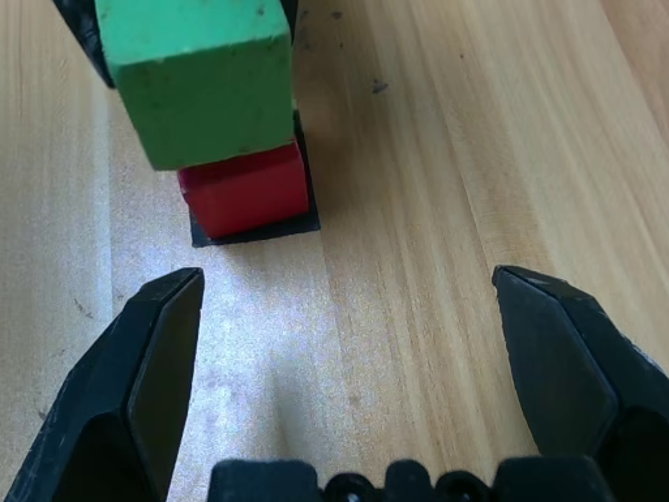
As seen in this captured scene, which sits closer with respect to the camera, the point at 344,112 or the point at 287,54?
the point at 287,54

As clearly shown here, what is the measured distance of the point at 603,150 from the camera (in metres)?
0.204

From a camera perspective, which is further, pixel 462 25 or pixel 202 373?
pixel 462 25

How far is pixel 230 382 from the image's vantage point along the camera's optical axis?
0.554 ft

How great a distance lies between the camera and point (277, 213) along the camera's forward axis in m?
0.187

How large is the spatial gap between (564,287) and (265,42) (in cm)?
8.2

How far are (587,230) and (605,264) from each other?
14mm

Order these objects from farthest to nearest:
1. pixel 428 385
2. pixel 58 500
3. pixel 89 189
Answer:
pixel 89 189 → pixel 428 385 → pixel 58 500

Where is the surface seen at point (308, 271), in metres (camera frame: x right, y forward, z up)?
(-0.009, 0.184, -0.008)

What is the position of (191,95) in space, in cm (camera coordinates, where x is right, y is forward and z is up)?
(-3.4, 12.2, 3.7)

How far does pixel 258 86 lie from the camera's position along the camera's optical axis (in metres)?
0.126

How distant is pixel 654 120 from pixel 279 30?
165 mm

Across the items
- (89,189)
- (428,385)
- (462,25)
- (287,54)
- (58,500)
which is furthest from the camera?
(462,25)

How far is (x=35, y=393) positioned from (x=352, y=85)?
168mm

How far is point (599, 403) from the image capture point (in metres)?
0.083

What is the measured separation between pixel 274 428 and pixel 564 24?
205mm

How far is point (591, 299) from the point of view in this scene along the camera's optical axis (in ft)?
0.325

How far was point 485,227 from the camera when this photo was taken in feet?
0.628

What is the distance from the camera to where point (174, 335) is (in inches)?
4.07

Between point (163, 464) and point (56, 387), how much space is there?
9.7 cm

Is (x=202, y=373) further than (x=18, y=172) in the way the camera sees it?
No

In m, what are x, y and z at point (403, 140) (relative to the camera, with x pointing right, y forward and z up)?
(0.027, 0.206, 0.043)

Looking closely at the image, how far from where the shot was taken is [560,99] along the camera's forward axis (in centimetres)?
21.4
